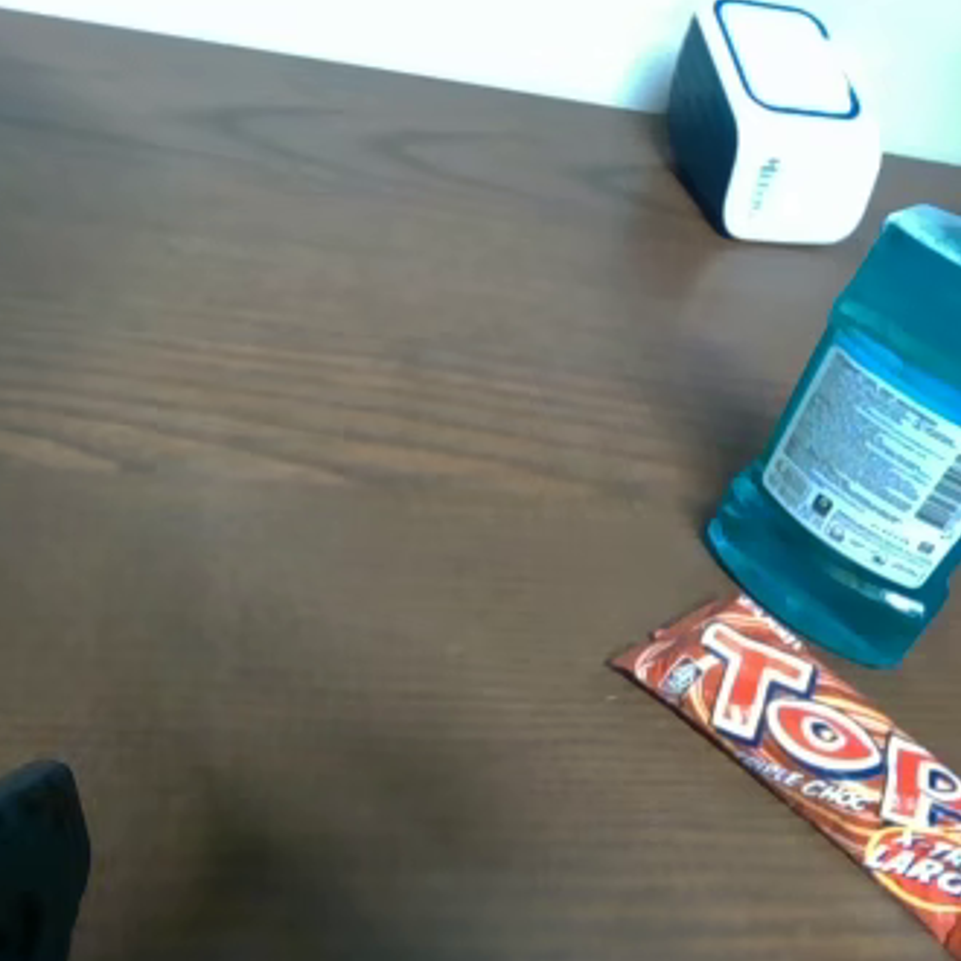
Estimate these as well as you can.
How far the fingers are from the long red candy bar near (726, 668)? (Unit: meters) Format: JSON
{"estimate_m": 0.197}

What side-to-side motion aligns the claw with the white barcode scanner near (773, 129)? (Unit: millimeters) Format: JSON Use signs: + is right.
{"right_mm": 116}

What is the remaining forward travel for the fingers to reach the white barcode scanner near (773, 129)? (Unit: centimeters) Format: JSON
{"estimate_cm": 42.6}

